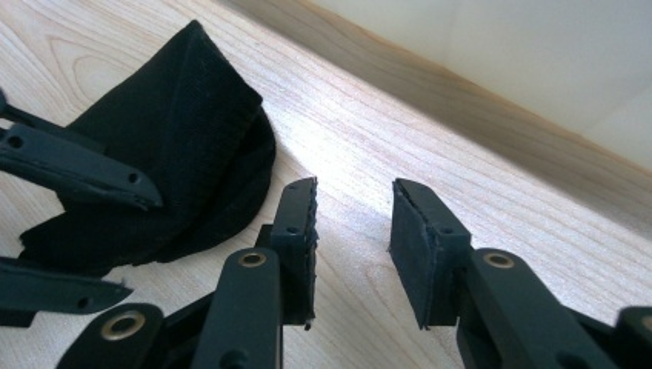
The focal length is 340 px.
### Please report the distance between the lens and the cloth located at (169, 145). [centimeters]
11.4 centimeters, roughly.

### I'd like the distance from the camera to the white box wall located at (538, 53). [centimeters]
Somewhere near 10.4 centimeters.

### Estimate how far from the lens the spot at (462, 25) is. [centimeters]
11.5 centimeters from the camera.

### camera to the spot at (395, 119) distance pls
[centimeters]
Its depth is about 14.6 centimeters.

### Tell me the distance between the spot at (632, 19) and the spot at (395, 119). [centimeters]
Best guess: 8.0 centimeters.

### For the spot at (431, 42) and the spot at (632, 19), how much farther from the camera is the first? [centimeters]
Roughly 5.4 centimeters farther from the camera.

### What is the true 3D distance from the cloth located at (169, 145) to the white box wall located at (538, 53)? [centimeters]
approx 12.4 centimeters

